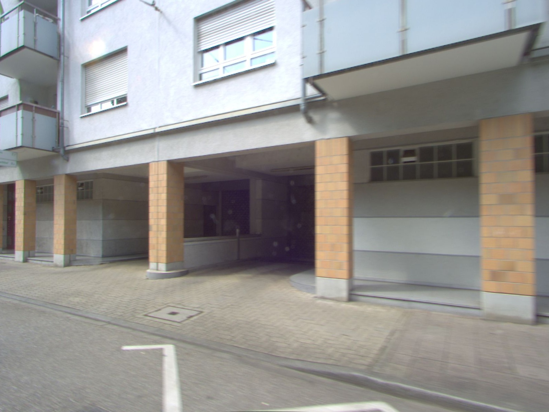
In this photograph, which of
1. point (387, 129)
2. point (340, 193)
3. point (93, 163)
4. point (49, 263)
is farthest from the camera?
point (49, 263)

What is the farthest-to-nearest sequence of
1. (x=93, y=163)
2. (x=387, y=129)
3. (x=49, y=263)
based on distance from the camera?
1. (x=49, y=263)
2. (x=93, y=163)
3. (x=387, y=129)

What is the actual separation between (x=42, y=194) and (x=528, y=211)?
15952 millimetres

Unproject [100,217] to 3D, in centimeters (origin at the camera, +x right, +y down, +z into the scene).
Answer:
(-609, 39, 1158)

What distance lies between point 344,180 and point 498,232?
2.38 m

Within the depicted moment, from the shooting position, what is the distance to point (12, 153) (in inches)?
391

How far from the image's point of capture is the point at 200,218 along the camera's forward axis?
15.9 metres

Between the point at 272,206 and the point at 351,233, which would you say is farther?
the point at 272,206

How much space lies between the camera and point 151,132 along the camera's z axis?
8.36 m

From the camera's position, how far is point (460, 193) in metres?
6.29

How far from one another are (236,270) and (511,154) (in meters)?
6.50

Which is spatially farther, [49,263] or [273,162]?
[49,263]

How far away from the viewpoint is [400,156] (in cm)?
691

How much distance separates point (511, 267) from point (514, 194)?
97cm

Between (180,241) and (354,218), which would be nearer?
(354,218)

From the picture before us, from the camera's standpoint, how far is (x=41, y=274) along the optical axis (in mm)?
8894

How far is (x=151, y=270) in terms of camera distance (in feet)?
27.1

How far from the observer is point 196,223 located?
15.6 meters

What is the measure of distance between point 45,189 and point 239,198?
902 cm

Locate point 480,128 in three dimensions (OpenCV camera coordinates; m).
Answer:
(3.68, -1.32, 6.17)

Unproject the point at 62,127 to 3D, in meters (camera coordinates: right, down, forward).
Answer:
(-6.57, -2.34, 10.28)

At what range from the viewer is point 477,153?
20.4 ft

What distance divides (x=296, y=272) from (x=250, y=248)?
302cm
